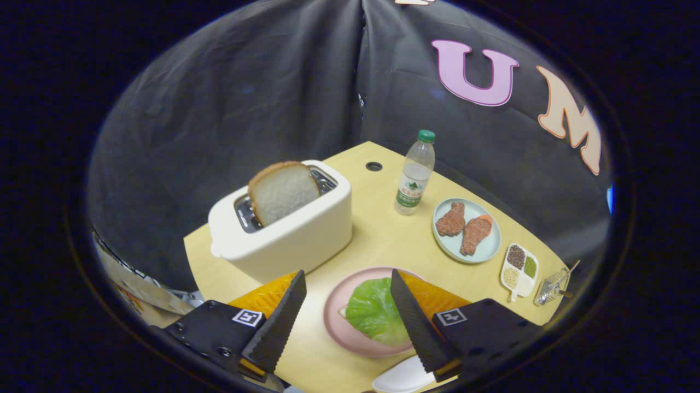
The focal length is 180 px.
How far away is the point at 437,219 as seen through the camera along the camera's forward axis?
407 mm

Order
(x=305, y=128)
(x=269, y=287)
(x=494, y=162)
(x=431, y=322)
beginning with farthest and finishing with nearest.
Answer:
(x=305, y=128)
(x=494, y=162)
(x=269, y=287)
(x=431, y=322)

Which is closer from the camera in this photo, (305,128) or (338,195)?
(338,195)

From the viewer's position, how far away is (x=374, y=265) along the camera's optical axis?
1.103ft

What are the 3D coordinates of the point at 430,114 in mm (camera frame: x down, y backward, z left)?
(-352, -507, -261)

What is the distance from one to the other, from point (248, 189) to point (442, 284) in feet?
1.300

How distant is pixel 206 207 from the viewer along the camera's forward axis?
23.16 inches

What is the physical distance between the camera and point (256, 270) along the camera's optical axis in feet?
0.683

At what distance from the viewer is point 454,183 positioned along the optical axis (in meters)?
0.535

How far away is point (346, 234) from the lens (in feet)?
1.081

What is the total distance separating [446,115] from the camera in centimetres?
46.8

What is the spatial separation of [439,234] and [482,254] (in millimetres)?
128

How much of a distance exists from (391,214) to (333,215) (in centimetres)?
21.9

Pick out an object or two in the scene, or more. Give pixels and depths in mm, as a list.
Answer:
- pink plate (334, 319): 236 mm
- white toaster (290, 229): 207 mm
- leafy greens (374, 311): 241 mm

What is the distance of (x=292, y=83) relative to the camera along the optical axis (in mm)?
455

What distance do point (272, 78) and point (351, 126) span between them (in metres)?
0.412

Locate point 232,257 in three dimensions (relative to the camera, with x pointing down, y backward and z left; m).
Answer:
(0.073, -0.166, 0.143)

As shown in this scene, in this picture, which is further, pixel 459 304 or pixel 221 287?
pixel 221 287
